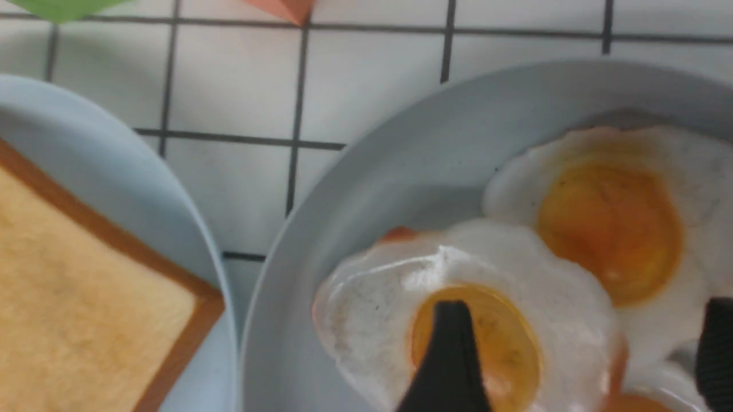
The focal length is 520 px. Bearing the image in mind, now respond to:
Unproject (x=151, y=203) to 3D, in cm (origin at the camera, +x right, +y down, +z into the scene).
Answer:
(-8.0, -0.4, 18.4)

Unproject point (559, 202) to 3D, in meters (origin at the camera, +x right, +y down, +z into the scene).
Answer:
(0.053, -0.004, 0.152)

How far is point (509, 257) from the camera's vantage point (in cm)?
15.2

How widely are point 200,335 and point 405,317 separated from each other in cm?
7.0

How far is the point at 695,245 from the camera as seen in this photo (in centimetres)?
14.6

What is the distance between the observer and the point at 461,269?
15.5 cm

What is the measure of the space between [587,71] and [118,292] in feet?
0.53

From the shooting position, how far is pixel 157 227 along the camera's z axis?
7.23 inches

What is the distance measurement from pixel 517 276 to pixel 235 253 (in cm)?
9.5

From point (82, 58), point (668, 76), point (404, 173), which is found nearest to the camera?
point (668, 76)

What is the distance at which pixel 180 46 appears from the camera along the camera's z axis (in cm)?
19.0

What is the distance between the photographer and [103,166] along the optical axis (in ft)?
0.62

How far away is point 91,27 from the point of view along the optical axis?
195 millimetres

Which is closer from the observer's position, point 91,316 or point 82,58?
point 91,316

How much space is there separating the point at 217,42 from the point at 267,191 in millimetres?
58

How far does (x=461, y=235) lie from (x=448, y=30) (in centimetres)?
6.9

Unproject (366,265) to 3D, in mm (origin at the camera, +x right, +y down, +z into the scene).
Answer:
(-3, 16, 168)

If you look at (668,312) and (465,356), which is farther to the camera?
(668,312)

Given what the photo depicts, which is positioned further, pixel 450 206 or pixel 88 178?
pixel 88 178

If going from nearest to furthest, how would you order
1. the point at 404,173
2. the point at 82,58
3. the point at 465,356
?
the point at 465,356
the point at 404,173
the point at 82,58

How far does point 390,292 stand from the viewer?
0.16 metres

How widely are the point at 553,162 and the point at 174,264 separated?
12.9cm

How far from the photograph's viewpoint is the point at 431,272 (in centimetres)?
15.7
